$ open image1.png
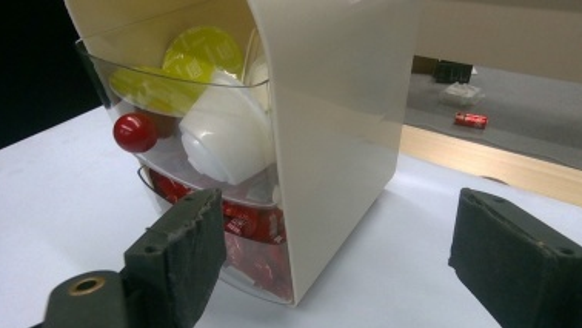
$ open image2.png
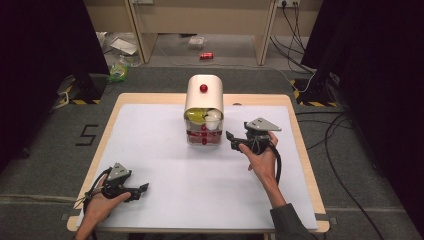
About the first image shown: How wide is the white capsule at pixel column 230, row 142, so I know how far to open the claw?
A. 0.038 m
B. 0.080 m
A
